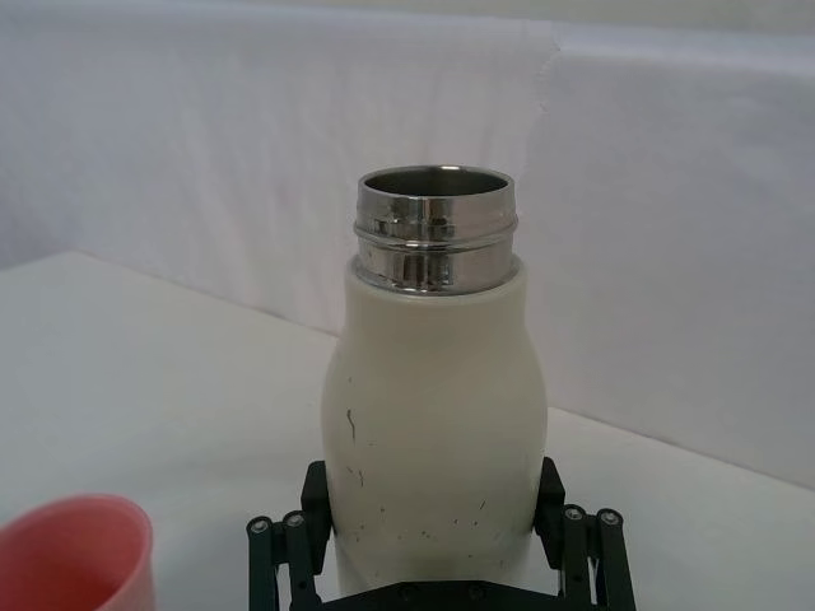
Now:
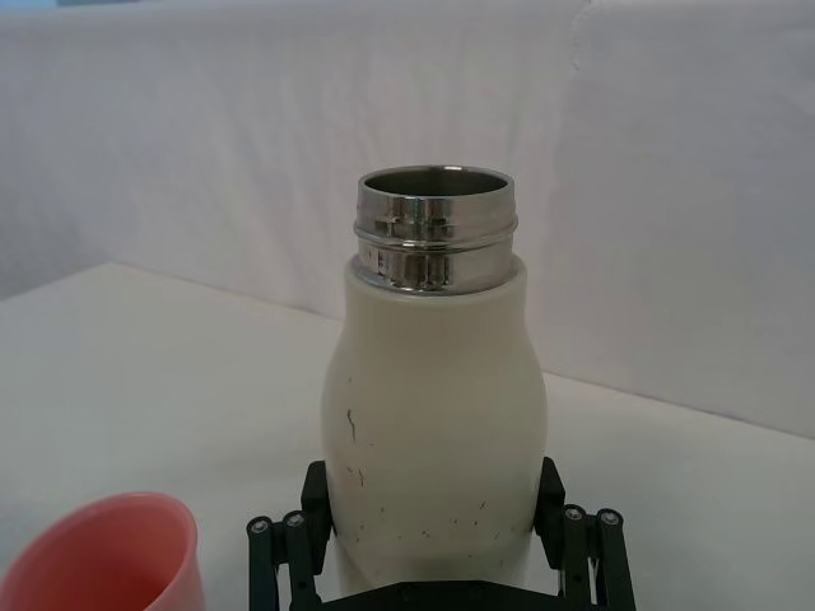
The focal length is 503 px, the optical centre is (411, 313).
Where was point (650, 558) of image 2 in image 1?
hidden
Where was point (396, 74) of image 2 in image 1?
[375, 92]
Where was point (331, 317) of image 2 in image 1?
[298, 322]
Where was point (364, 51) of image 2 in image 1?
[345, 67]
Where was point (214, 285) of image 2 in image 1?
[180, 283]
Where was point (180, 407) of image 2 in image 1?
[139, 406]
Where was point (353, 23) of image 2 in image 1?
[335, 39]
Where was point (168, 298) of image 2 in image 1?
[132, 293]
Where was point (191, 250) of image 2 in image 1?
[159, 246]
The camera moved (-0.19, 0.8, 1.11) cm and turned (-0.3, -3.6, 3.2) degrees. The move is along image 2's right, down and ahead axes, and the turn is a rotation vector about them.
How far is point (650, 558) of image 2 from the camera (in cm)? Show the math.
Match in image 1: hidden, so can't triangulate
Depth by eye ≈ 28.1 cm
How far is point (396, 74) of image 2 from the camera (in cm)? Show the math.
Match in image 1: (375, 92)
Lens distortion: small
Without the rotation = (375, 92) rotated by (0.3, 3.6, -3.2) degrees = (394, 91)
Parallax in y = 91 − 74 = 17 px
Pixels from centre = 91 − 313 = -222 px
Depth = (focal length × move down − pixels from centre × move ahead) ÷ parallax = (503 × 0.8 − (-222) × 1.11) ÷ 17 = (402.4 − (-246.42)) ÷ 17 = 648.82 ÷ 17 = 38.2 cm
